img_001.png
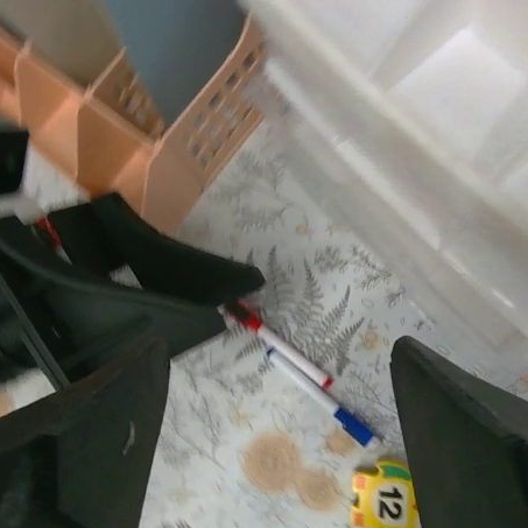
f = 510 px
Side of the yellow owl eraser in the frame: right.
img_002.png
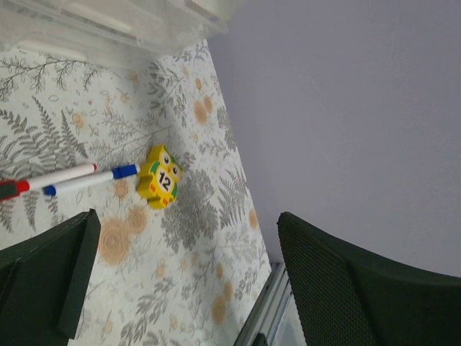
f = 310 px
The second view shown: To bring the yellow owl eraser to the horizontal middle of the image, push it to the right.
